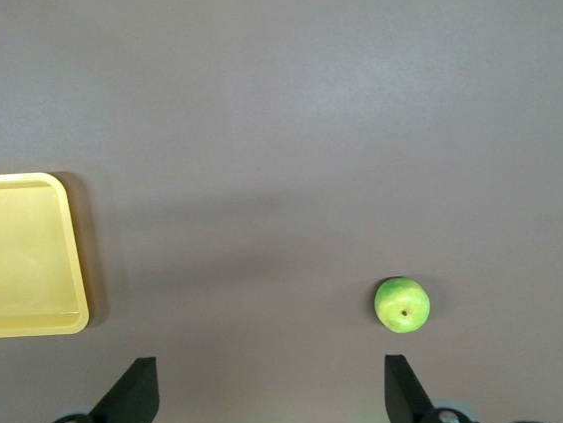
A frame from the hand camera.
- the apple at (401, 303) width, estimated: 8.0 cm.
